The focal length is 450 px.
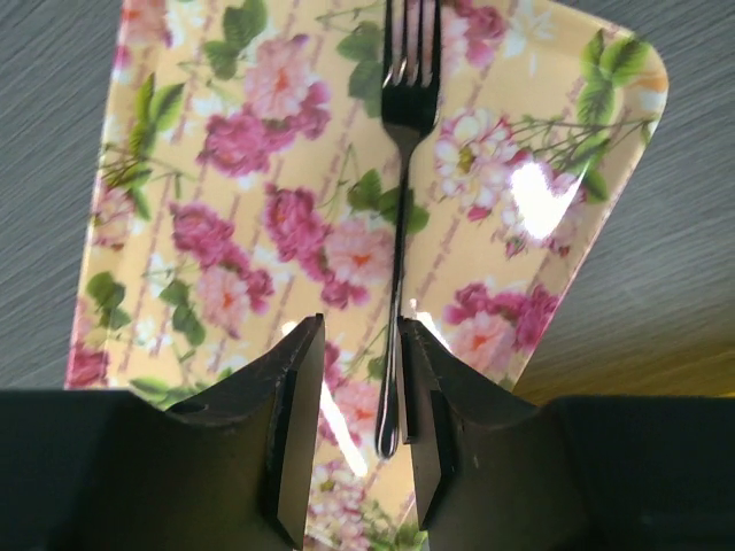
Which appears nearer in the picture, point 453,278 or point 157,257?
point 453,278

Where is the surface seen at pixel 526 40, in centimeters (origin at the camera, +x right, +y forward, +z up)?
(6.0, 17.0, 8.9)

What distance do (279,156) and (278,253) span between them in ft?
0.15

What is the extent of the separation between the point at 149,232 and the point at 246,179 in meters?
0.06

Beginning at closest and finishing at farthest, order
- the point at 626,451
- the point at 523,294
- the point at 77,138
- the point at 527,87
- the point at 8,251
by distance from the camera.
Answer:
the point at 626,451 → the point at 527,87 → the point at 523,294 → the point at 77,138 → the point at 8,251

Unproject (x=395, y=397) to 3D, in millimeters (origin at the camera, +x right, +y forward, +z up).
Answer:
(13, 221, -60)

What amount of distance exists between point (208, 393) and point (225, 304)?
5.92 inches

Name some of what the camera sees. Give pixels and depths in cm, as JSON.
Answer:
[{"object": "dark slim metal fork", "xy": [404, 172], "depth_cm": 19.1}, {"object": "tray", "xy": [208, 230], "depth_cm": 21.9}]

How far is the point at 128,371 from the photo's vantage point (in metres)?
0.25

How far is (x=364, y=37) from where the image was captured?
181 millimetres

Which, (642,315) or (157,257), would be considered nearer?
(642,315)

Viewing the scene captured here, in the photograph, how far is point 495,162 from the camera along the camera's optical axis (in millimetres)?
184

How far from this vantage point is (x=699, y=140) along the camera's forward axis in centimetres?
16.8

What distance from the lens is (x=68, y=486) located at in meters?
0.03

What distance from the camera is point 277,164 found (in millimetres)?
202

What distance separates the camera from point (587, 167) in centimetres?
17.8

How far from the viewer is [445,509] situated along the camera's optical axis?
7.2 centimetres

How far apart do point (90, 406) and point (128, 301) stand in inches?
9.19
